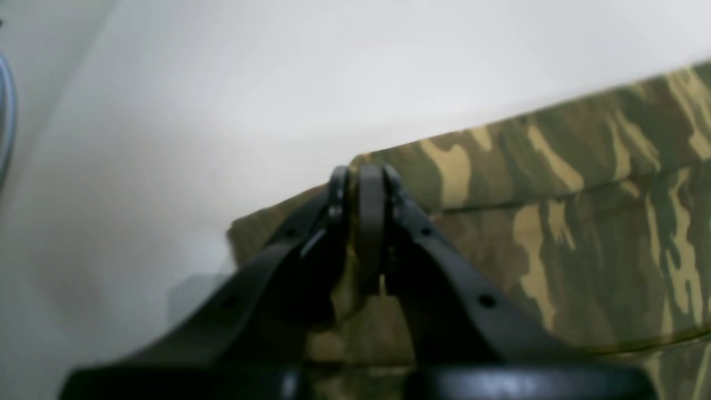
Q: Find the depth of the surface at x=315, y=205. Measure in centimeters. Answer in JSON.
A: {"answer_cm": 9.9}
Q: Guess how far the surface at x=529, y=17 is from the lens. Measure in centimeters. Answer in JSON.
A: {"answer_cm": 17.1}
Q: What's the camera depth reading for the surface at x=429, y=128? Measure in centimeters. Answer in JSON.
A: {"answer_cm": 17.2}
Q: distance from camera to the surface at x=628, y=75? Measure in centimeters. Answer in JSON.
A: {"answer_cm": 16.8}
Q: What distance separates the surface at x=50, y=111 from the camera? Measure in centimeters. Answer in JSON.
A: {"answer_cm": 17.9}
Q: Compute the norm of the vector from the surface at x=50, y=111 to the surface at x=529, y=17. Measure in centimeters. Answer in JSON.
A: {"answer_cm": 28.8}
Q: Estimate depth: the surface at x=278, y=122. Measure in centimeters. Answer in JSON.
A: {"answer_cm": 17.6}
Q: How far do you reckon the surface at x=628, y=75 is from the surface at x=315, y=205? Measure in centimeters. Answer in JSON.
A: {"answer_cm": 19.4}
